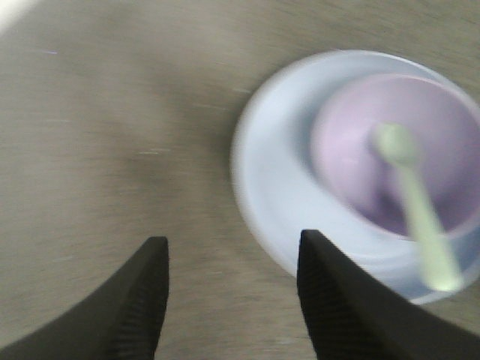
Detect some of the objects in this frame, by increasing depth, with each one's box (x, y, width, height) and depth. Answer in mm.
1. green spoon: [374, 123, 89, 168], 259 mm
2. purple bowl: [310, 74, 170, 163], 324 mm
3. light blue plate: [231, 50, 249, 254], 332 mm

